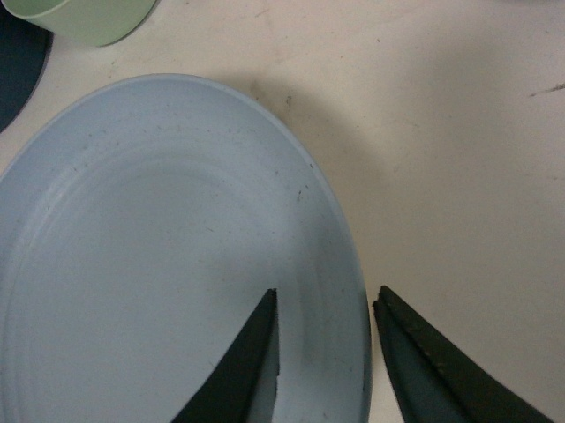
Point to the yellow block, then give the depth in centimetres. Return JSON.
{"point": null, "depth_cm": null}

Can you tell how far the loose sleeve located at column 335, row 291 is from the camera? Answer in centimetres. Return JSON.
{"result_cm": null}

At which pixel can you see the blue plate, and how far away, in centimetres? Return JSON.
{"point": [177, 264], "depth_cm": 16.4}

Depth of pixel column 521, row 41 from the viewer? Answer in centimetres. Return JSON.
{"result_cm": 14.4}

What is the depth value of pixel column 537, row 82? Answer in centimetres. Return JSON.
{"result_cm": 13.8}

